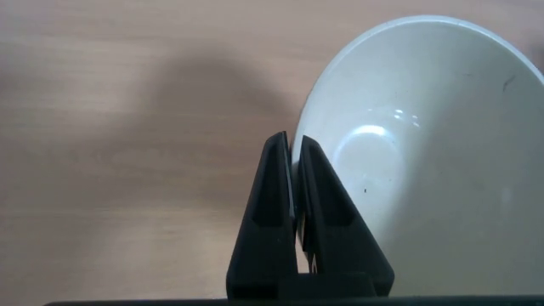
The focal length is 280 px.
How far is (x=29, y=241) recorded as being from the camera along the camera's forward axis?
0.605 feet

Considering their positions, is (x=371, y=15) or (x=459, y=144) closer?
(x=459, y=144)

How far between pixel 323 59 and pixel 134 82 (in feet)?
0.679

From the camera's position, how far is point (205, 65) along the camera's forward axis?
279mm

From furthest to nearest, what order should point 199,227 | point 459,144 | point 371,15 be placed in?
point 371,15, point 199,227, point 459,144

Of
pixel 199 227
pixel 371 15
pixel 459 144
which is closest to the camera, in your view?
pixel 459 144

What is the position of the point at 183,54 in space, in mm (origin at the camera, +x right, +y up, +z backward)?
(-88, 102, -277)

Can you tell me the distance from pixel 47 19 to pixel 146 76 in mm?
104

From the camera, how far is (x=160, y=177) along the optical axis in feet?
0.736

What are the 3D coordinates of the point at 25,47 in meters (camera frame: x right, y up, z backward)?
(-0.211, 0.094, -0.236)

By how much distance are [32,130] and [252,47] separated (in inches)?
8.43

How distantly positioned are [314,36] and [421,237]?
0.881ft

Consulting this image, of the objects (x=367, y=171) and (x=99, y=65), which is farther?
(x=99, y=65)

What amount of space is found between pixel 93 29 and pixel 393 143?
0.283 metres

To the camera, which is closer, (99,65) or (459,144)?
(459,144)

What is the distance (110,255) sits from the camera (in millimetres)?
194

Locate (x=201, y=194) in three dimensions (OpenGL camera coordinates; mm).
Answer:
(-58, -31, -228)

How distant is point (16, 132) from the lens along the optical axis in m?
0.208

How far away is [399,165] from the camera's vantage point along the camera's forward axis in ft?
0.545

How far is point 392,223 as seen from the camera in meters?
0.163

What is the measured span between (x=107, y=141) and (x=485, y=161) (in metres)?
0.260

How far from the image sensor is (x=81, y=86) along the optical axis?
23.5 cm

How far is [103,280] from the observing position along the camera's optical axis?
7.39 inches
